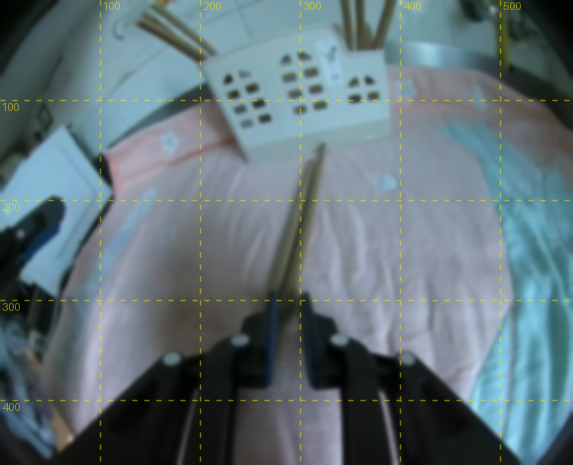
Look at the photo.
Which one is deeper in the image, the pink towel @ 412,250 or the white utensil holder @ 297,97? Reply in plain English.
Between the white utensil holder @ 297,97 and the pink towel @ 412,250, the one lying at greater depth is the white utensil holder.

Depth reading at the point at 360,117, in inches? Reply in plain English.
The estimated depth of the point at 360,117 from the camera is 8.1 inches.

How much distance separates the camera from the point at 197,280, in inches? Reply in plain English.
The camera sees the point at 197,280 at a depth of 6.6 inches.

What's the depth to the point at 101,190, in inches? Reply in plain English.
The point at 101,190 lies at roughly 14.8 inches from the camera.

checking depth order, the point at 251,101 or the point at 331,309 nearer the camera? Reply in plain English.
Depth-wise, of the point at 251,101 and the point at 331,309, the nearer is the point at 331,309.

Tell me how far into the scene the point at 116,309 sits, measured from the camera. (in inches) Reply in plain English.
The point at 116,309 has a depth from the camera of 7.0 inches.

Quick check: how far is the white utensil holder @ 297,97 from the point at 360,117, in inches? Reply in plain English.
The distance separating the white utensil holder @ 297,97 and the point at 360,117 is roughly 2.9 inches.

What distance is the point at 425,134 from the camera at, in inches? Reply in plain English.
Measured from the camera, the point at 425,134 is 8.1 inches away.

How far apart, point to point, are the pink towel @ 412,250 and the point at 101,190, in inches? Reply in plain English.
The distance from the pink towel @ 412,250 to the point at 101,190 is 23.3 inches.

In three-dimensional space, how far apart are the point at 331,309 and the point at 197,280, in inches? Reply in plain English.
The distance separating the point at 331,309 and the point at 197,280 is roughly 4.3 inches.

